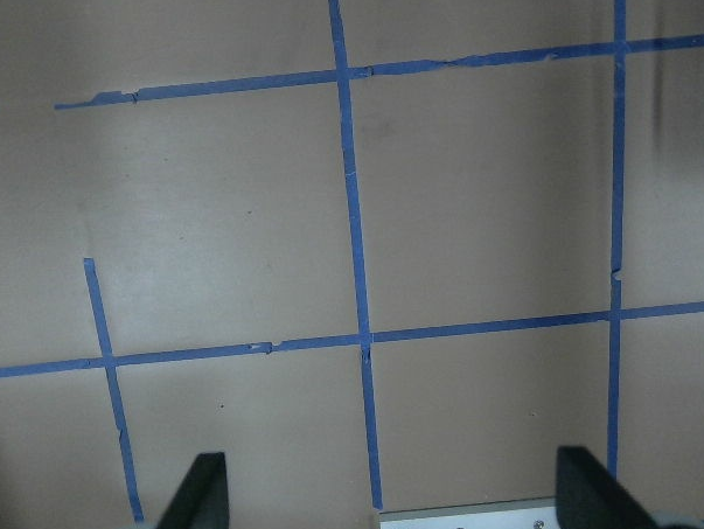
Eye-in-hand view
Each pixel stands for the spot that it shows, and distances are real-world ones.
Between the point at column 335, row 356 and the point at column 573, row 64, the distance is three hundred thirty-seven millimetres.
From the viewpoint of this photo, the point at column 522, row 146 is four hundred eighty-two millimetres away.
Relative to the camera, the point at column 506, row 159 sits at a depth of four hundred eighty-four millimetres.
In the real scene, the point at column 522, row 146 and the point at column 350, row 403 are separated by two hundred ninety millimetres, point to point.
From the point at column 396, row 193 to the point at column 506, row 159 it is one hundred one millimetres.
